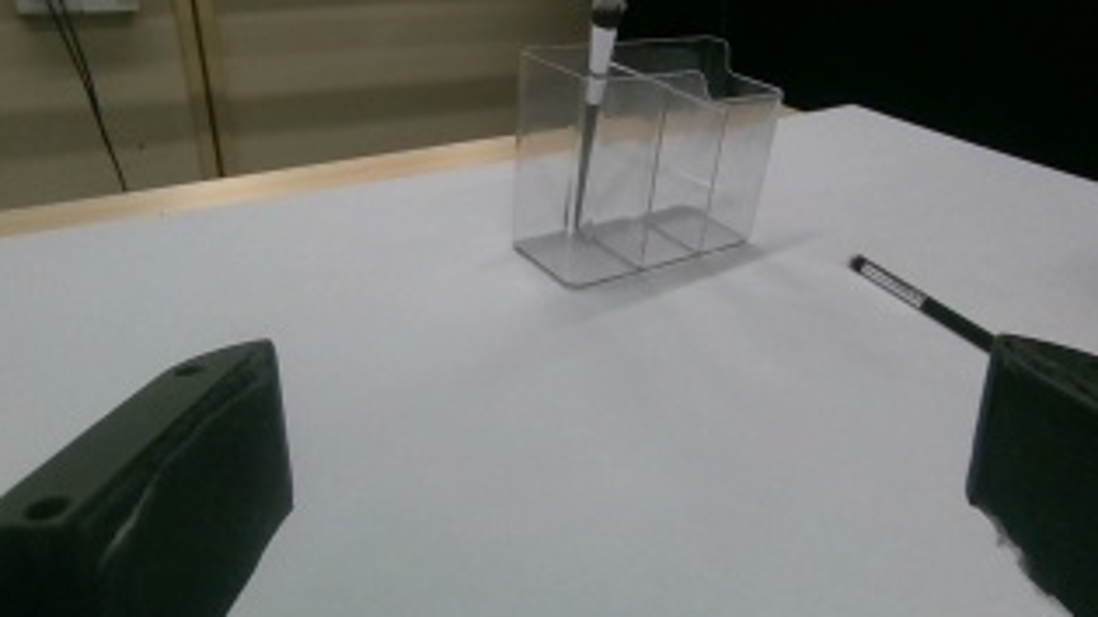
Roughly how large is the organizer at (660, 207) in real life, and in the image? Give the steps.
Physical size ≈ 13.0 cm
Edges: (517, 162), (765, 162)
Apparent size = 765 - 517 = 248 px
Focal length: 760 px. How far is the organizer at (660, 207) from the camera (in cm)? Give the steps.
Depth = focal length · physical size / apparent size = 760 · 13.0 / 248 = 39.8 cm
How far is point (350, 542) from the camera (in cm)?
22.3
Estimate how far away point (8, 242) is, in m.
0.36
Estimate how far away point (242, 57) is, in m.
1.39
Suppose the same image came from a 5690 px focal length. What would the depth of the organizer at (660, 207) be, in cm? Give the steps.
Depth = focal length · physical size / apparent size = 5690 · 13.0 / 248 = 298.3 cm
